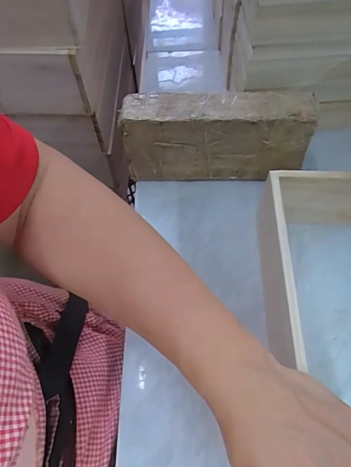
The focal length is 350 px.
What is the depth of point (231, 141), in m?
0.387
